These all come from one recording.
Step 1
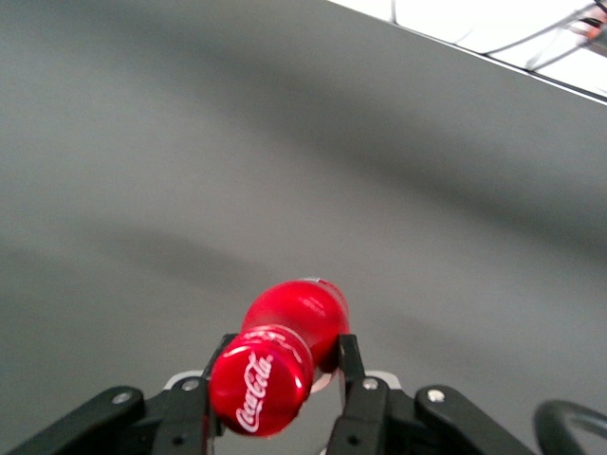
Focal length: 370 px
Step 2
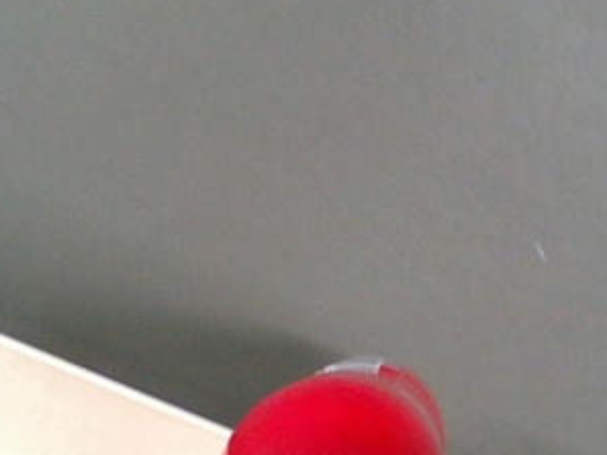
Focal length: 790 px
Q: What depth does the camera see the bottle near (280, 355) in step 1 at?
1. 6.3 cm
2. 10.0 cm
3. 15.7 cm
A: 2. 10.0 cm
